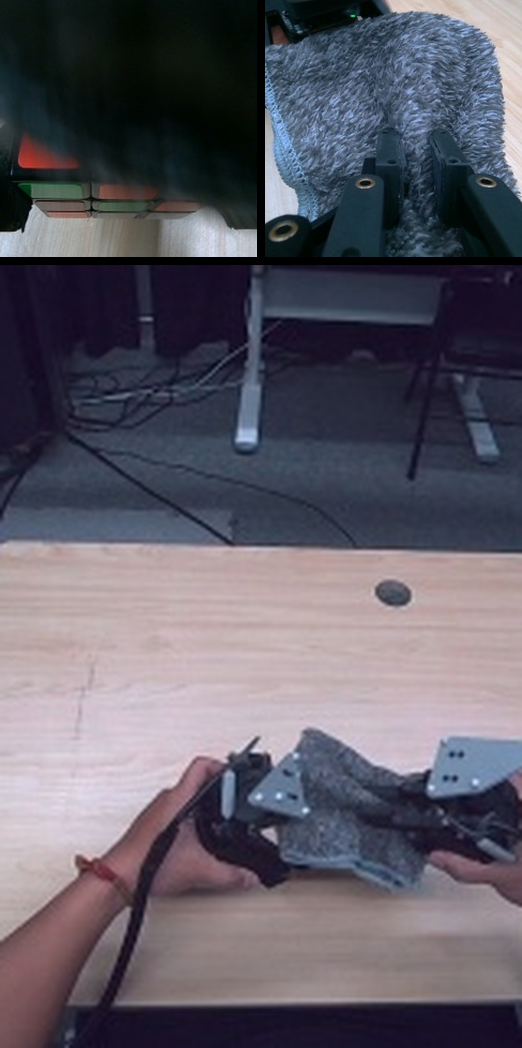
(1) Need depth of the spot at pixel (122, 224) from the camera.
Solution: The depth is 5.5 in.
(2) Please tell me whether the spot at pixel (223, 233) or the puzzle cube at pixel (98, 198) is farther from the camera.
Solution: The farther one is the spot at pixel (223, 233).
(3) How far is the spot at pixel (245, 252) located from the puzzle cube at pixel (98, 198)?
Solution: Around 3.9 in.
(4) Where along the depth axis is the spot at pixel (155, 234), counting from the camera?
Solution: Close to 5.5 in.
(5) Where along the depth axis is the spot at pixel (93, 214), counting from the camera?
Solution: It's 3.7 in away.
